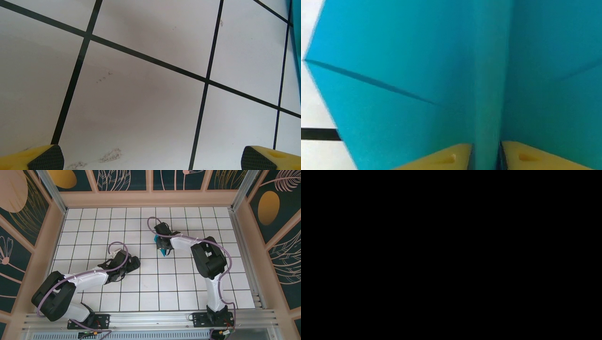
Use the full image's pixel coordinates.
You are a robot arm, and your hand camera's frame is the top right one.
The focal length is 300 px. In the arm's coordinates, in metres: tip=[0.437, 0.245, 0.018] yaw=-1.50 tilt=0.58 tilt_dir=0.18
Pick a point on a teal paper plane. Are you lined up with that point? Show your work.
Teal paper plane: pixel (412, 12)
Going straight down, the gripper lands at: (487, 157)
Error right in the picture ≈ -0.024 m
Error up in the picture ≈ 0.047 m
Picture right, in the arm's axes = (cos(yaw), sin(yaw)) = (cos(-1.50), sin(-1.50)) = (0.071, -0.997)
Picture up, in the arm's axes = (-sin(yaw), cos(yaw)) = (0.997, 0.071)
Move = error right · picture right + error up · picture up = -0.024 · (0.071, -0.997) + 0.047 · (0.997, 0.071) = (0.045, 0.027) m
New position = tip + move = (0.437, 0.245) + (0.045, 0.027) = (0.482, 0.272) m
Length of the move = √(0.045² + 0.027²) = 0.052 m
Lined up (within 0.02 m)? 0.052 ≥ 0.02, so no
